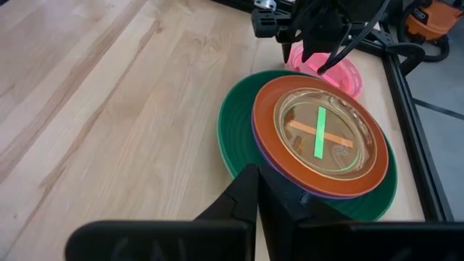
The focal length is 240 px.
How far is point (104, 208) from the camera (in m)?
0.256
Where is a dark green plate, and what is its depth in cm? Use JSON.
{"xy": [365, 209], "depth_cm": 27.3}
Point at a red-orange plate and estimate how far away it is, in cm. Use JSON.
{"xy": [345, 175], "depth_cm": 29.9}
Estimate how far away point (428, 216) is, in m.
0.337
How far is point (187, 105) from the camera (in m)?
0.353
